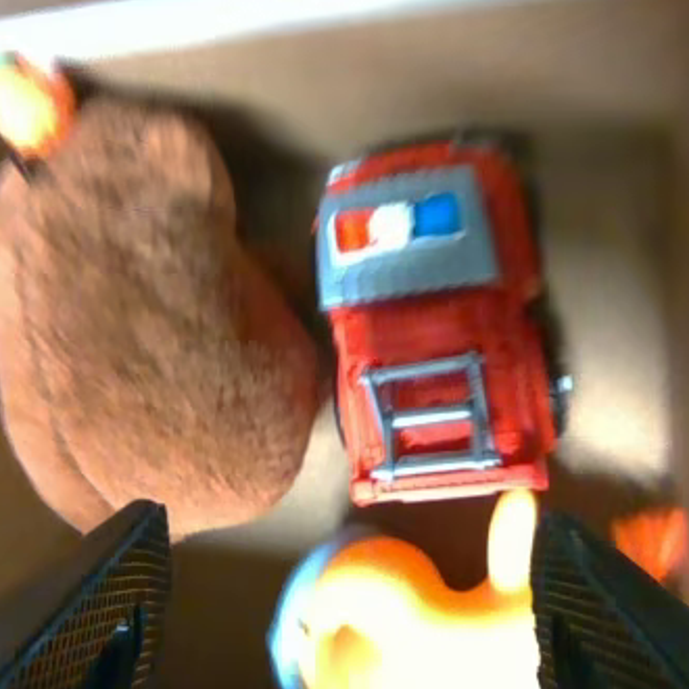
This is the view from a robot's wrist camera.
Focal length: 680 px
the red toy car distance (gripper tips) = 6.6 cm
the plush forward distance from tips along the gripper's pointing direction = 5.7 cm
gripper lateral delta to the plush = 4.1 cm left
